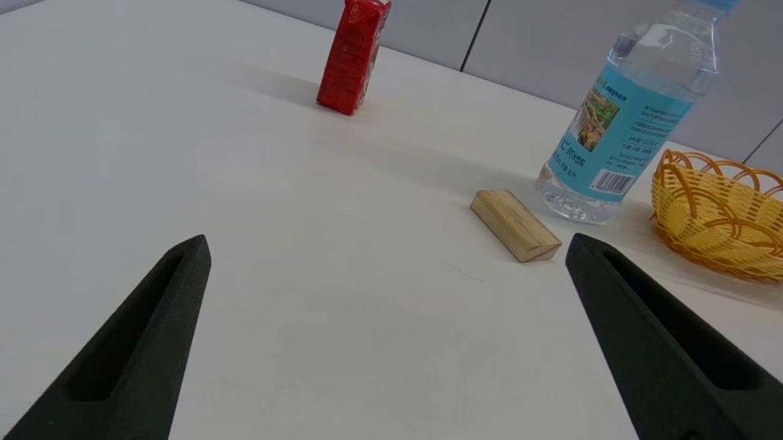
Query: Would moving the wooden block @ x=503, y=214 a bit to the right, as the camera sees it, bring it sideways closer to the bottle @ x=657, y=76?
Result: yes
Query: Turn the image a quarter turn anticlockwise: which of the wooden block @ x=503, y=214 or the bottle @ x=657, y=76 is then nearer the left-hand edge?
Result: the bottle
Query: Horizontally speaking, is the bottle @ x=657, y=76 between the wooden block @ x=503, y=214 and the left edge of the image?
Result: no
